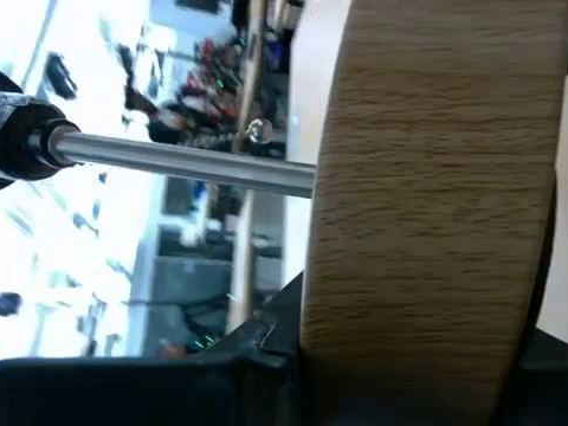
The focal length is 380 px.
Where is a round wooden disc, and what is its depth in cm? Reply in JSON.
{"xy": [439, 147], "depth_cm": 6.2}
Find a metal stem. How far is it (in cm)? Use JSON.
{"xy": [284, 178], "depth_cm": 12.7}
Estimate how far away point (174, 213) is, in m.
3.881
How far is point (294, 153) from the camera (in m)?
1.331
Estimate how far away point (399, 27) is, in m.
0.065
